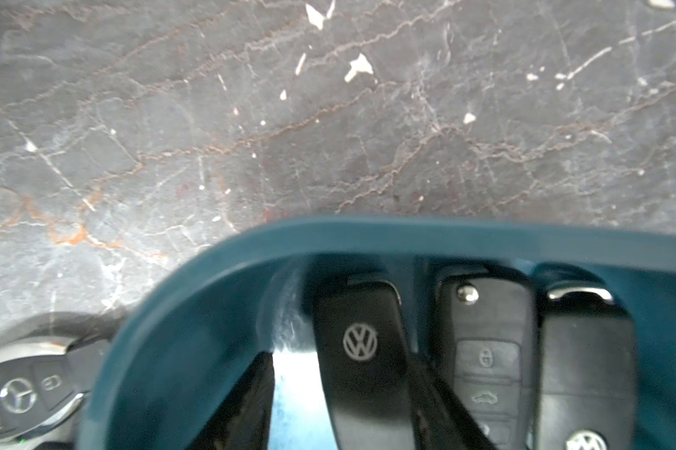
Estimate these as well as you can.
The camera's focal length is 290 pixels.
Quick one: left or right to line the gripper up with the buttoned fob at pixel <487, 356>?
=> Right
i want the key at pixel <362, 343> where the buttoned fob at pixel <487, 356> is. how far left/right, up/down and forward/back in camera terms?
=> Right by 42 millimeters, down by 4 millimeters, back by 1 millimeter
